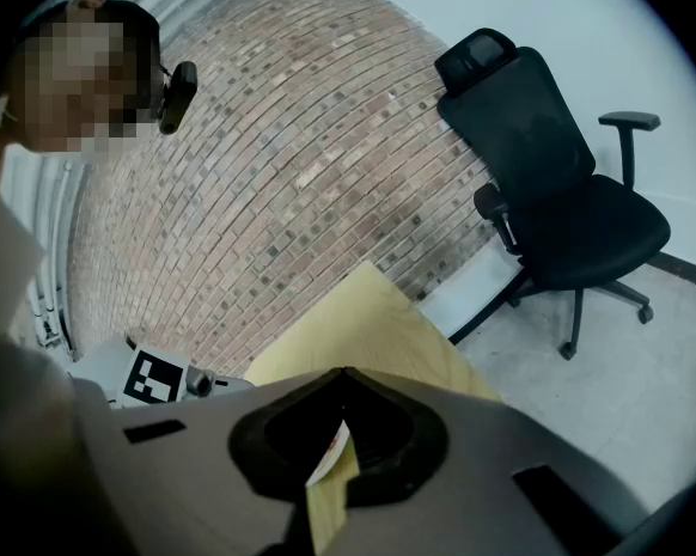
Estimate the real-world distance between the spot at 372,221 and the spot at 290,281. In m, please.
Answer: ~0.429 m
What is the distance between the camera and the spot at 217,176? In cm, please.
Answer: ~58.6 cm
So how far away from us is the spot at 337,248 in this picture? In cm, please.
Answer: ~72.7 cm
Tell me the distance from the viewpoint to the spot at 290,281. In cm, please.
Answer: ~75.7 cm
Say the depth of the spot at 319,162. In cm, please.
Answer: ~61.5 cm
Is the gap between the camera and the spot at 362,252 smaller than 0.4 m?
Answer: no
